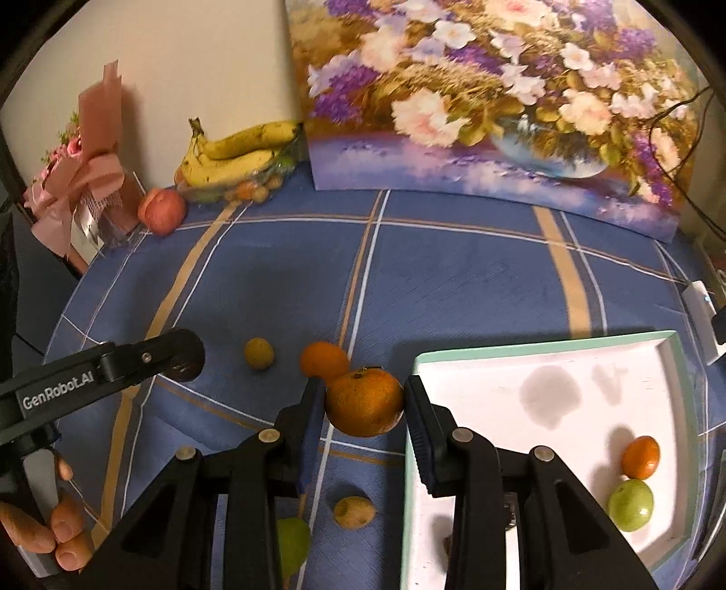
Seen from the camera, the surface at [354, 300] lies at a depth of 245 mm.
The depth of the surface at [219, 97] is 310 mm.
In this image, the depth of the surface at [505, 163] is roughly 266 mm.
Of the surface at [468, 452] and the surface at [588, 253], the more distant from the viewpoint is the surface at [588, 253].
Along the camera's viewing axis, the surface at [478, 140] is 256 mm out.
